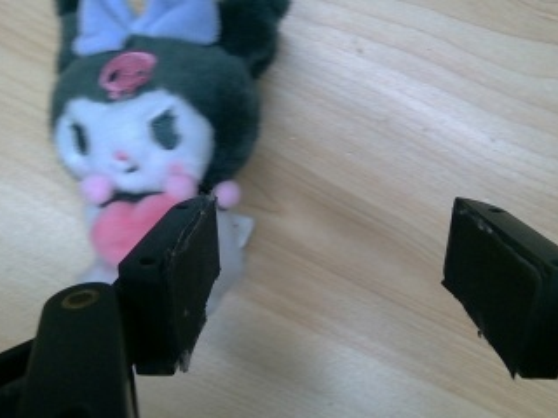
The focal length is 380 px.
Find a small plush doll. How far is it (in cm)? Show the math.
Position in the image: (156, 108)
Edge pixels: (55, 135), (253, 143)
Apparent size = sqrt((253 - 55)^2 + (143 - 135)^2) = 198 px
Real size ≈ 6.6 cm
Depth = focal length * real size / apparent size = 380 * 6.6 / 198 = 12.7 cm
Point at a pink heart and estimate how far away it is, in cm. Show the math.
Position in the image: (126, 222)
Edge pixels: (96, 251), (148, 197)
Apparent size = sqrt((148 - 96)^2 + (251 - 197)^2) = 75 px
Real size ≈ 2.3 cm
Depth = focal length * real size / apparent size = 380 * 2.3 / 75 = 11.7 cm
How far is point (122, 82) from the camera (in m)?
0.119
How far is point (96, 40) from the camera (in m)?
0.124
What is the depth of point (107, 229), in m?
0.116
